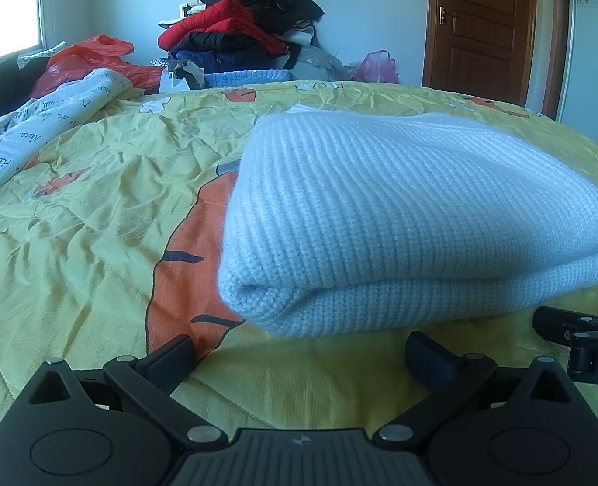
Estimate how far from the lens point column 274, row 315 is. Close to 125 mm.
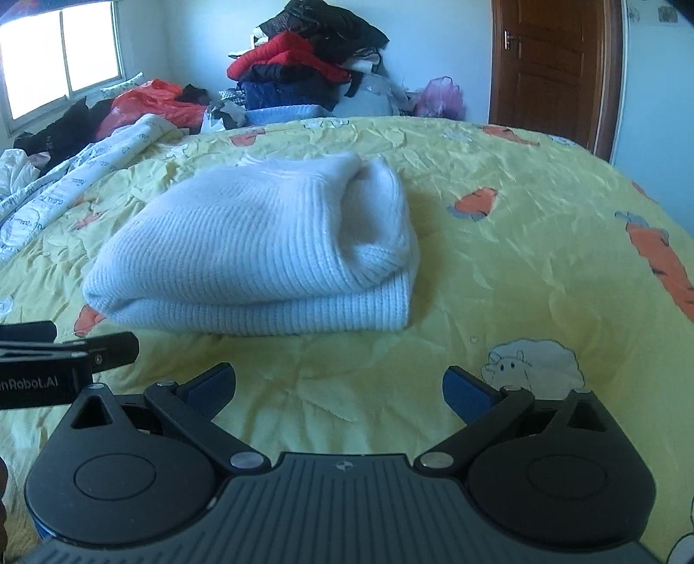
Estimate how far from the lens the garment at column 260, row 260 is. Close to 172 mm.
